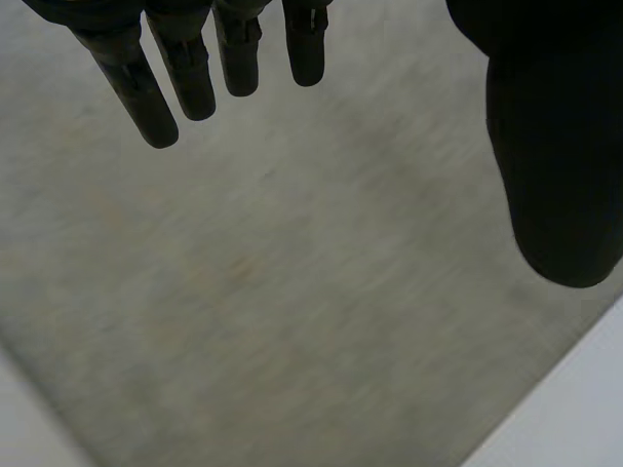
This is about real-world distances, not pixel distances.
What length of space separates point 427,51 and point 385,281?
0.376m

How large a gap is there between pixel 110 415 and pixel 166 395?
0.078m

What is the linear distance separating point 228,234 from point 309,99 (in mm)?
243

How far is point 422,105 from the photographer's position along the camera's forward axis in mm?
629

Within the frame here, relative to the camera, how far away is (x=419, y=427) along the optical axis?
55.5 cm

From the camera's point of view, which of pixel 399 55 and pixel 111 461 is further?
pixel 399 55

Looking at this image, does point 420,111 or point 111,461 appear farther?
point 420,111

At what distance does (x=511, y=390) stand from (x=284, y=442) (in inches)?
13.01

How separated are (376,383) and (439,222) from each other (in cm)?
25.3

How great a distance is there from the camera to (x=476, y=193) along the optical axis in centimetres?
61.1

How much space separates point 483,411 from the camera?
56.2cm

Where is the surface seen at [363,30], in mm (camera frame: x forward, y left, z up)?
(645, -84, 326)

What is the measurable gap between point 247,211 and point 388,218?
0.208 m

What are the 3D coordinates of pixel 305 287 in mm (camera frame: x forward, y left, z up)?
(579, 9, -78)

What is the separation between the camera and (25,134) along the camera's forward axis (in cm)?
59.6

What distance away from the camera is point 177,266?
22.70 inches

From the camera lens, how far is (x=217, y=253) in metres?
0.581

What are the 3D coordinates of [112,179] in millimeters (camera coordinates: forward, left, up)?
(592, 291, 79)

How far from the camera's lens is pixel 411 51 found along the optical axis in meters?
0.642

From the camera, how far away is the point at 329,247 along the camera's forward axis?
23.19 inches
